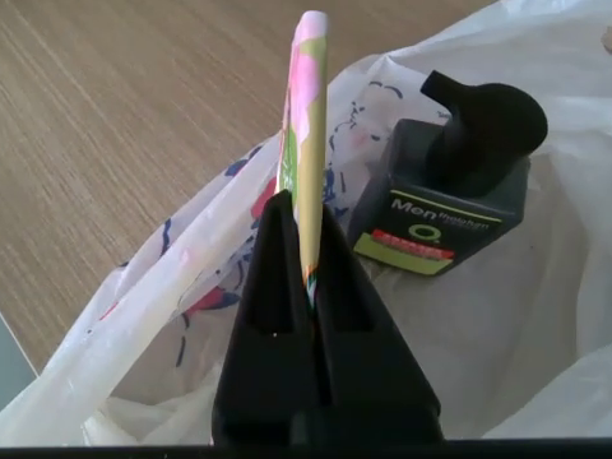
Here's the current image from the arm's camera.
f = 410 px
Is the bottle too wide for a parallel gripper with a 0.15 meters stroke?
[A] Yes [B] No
B

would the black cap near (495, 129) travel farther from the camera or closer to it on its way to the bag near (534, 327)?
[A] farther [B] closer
A

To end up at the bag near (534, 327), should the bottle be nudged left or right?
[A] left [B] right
B

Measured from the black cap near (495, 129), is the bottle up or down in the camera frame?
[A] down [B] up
A

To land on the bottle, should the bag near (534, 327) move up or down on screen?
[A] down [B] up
B

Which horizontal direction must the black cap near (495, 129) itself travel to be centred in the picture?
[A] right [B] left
B

